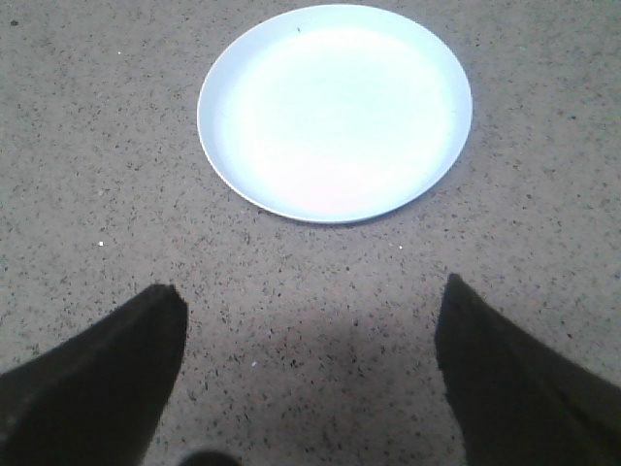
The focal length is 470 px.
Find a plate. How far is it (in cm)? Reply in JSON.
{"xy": [335, 111], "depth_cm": 34.6}
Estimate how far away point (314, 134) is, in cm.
33.7
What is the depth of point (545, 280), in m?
0.274
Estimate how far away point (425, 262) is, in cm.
28.5
